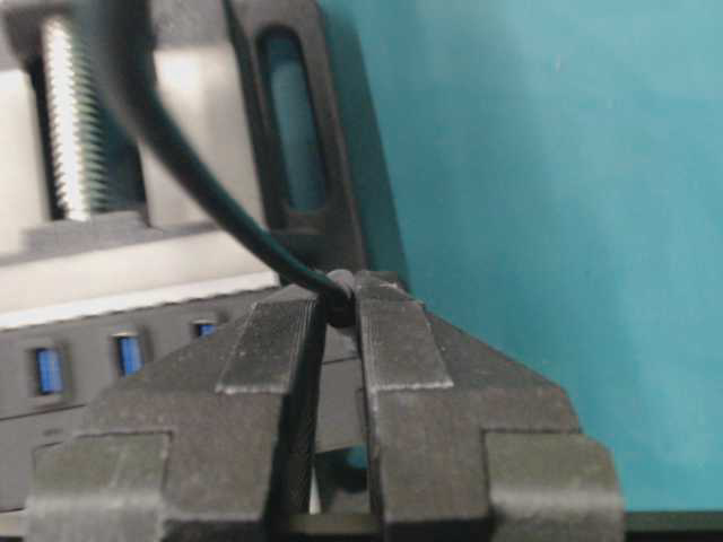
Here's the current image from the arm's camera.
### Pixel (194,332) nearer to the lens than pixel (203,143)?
Yep.

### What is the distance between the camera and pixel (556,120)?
27.5 centimetres.

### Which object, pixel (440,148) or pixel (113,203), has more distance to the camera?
Pixel (440,148).

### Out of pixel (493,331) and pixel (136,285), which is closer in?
Pixel (136,285).

